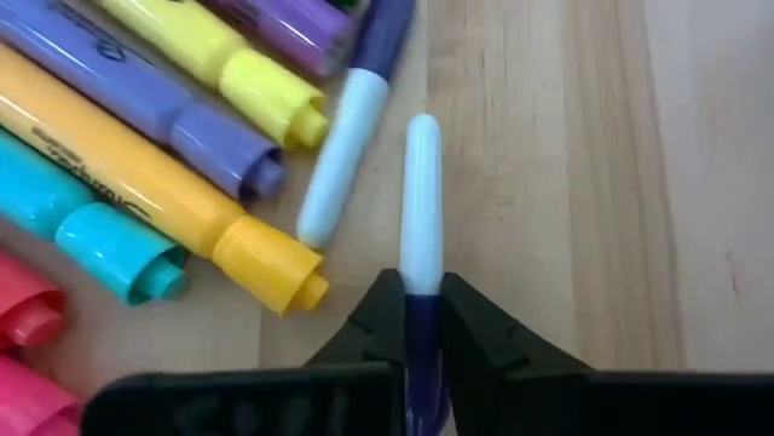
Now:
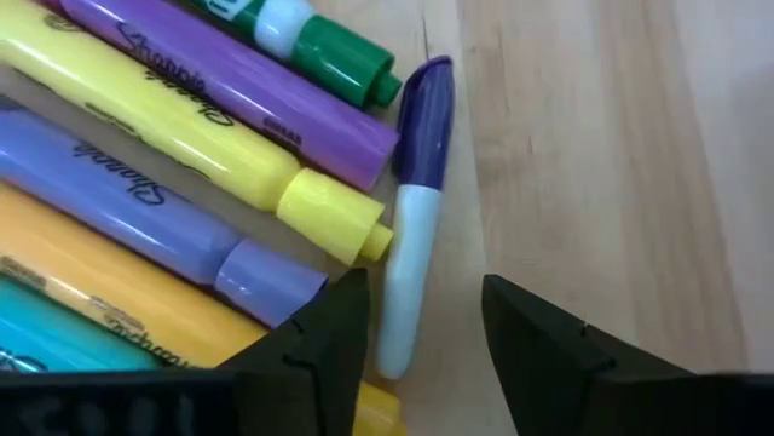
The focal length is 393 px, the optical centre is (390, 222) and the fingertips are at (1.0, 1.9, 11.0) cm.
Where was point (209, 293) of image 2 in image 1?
[164, 150]
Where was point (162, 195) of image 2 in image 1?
[125, 54]
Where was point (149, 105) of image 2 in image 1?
out of view
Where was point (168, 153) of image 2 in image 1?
[125, 20]
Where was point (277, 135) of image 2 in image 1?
[239, 9]
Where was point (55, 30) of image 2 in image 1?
out of view
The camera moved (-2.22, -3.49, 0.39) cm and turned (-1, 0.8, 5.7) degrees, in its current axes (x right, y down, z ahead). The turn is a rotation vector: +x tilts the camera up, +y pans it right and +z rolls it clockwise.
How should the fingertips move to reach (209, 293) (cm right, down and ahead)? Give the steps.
Same point in image 1: (164, 150)
Lens distortion: small
With the camera's turn undone = (164, 150) rotated by (1, -0.8, -5.7) degrees = (150, 166)
Parallax in y = 166 - 293 = -127 px
Pixels from centre = 166 - 222 = -56 px
Depth = (focal length * move down - pixels from centre * move ahead) / parallax = (393 * (-3.49) - (-56) * 0.39) / (-127) = (-1371.57 - (-21.84)) / (-127) = -1349.73 / (-127) = 10.6 cm
Right of the camera = (x - centre x) * depth / focal length = (209 - 390) * 10.6 / 393 = -4.9 cm
Down from the camera = (y - centre y) * depth / focal length = (293 - 222) * 10.6 / 393 = 1.9 cm
Offset = (right, down, depth) - fingertips = (-4.9, 1.9, 10.6) - (1.0, 1.9, 11.0) = (-5.9, 0.0, -0.4) cm
Between the fingers? no
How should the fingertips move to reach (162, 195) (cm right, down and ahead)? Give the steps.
Same point in image 1: (125, 54)
Lens distortion: small
With the camera's turn undone = (125, 54) rotated by (1, -0.8, -5.7) degrees = (99, 72)
Parallax in y = 72 - 195 = -123 px
Pixels from centre = 72 - 222 = -150 px
Depth = (focal length * move down - pixels from centre * move ahead) / parallax = (393 * (-3.49) - (-150) * 0.39) / (-123) = (-1371.57 - (-58.5)) / (-123) = -1313.07 / (-123) = 10.7 cm
Right of the camera = (x - centre x) * depth / focal length = (162 - 390) * 10.7 / 393 = -6.2 cm
Down from the camera = (y - centre y) * depth / focal length = (195 - 222) * 10.7 / 393 = -0.7 cm
Offset = (right, down, depth) - fingertips = (-6.2, -0.7, 10.7) - (1.0, 1.9, 11.0) = (-7.2, -2.6, -0.3) cm
Between the fingers? no
